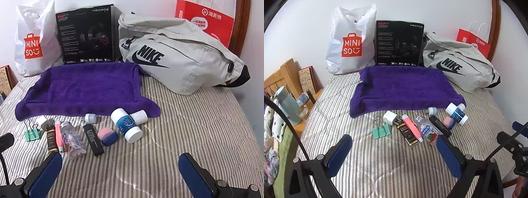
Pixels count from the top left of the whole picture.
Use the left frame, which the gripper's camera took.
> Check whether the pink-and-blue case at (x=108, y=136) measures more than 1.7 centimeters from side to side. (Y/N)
Y.
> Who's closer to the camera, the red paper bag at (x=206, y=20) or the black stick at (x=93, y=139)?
The black stick, by the look of it.
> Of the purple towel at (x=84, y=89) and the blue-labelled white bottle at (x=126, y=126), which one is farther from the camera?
Probably the purple towel.
